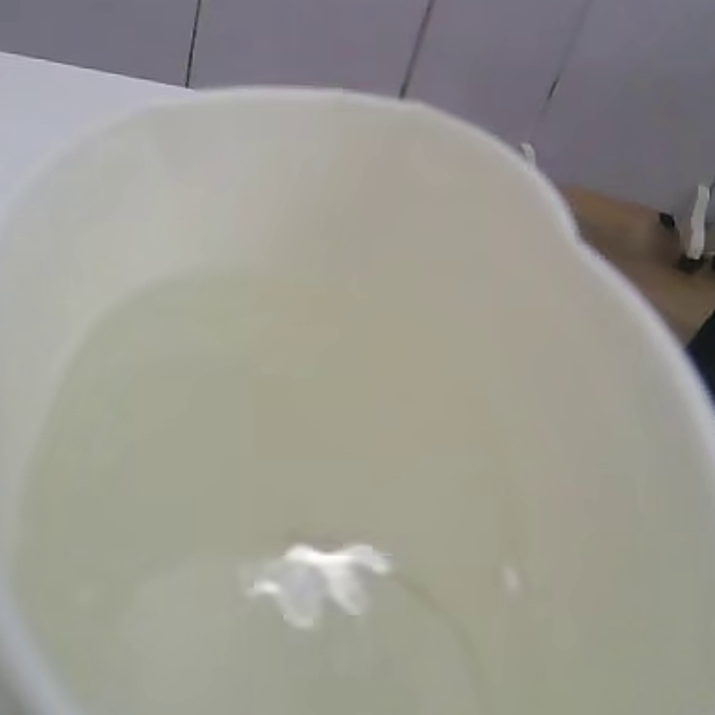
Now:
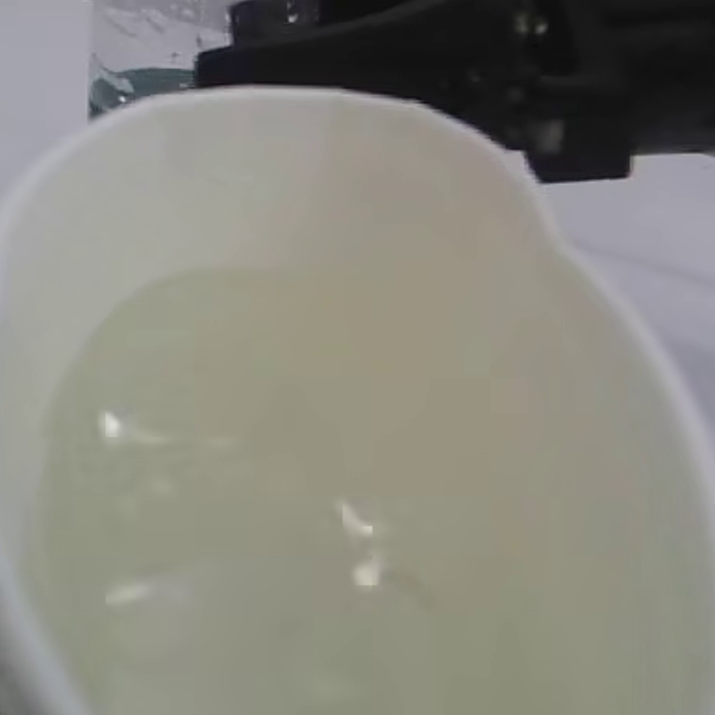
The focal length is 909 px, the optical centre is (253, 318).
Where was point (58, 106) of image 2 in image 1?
out of view
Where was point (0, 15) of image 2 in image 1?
out of view
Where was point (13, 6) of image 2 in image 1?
out of view
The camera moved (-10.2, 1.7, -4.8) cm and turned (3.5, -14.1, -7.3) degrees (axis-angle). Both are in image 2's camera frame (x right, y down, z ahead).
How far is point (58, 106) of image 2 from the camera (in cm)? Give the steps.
Same point in image 1: out of view, so can't triangulate
Depth ≈ 40.2 cm
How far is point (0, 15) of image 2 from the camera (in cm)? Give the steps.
Same point in image 1: out of view, so can't triangulate
Depth ≈ 48.2 cm
